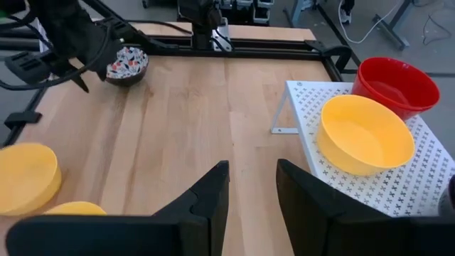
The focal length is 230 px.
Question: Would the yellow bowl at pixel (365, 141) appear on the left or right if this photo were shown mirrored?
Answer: Left.

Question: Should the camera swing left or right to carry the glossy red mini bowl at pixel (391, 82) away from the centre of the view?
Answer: Left.

